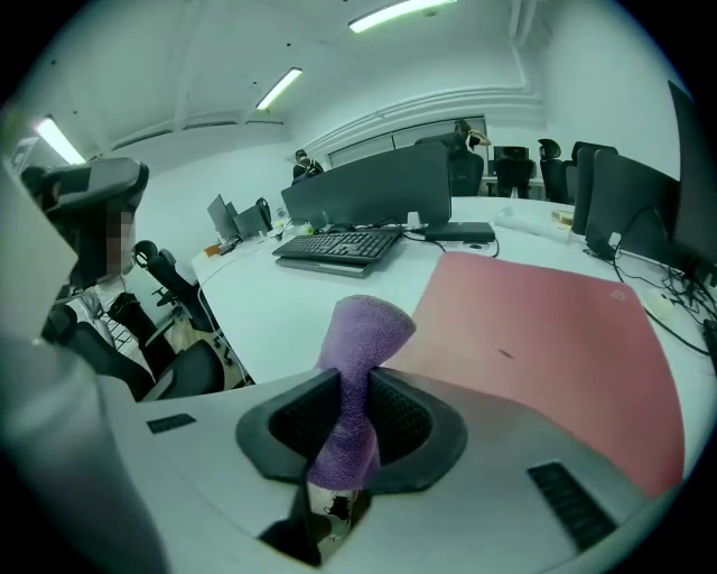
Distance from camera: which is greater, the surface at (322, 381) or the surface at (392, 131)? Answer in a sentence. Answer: The surface at (392, 131) is deeper.
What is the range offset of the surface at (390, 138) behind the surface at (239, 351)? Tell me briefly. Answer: 2524 millimeters behind.
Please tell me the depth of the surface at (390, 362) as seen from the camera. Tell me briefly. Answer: 185 millimeters or so.
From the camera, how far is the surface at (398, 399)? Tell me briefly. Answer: About 75 millimeters from the camera.
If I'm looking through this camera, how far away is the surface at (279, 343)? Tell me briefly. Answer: Depth: 252 millimeters.
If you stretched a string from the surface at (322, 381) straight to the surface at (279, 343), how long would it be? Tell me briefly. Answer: Just about 204 millimeters.
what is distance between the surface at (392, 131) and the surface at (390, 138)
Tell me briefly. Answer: Around 144 millimeters.
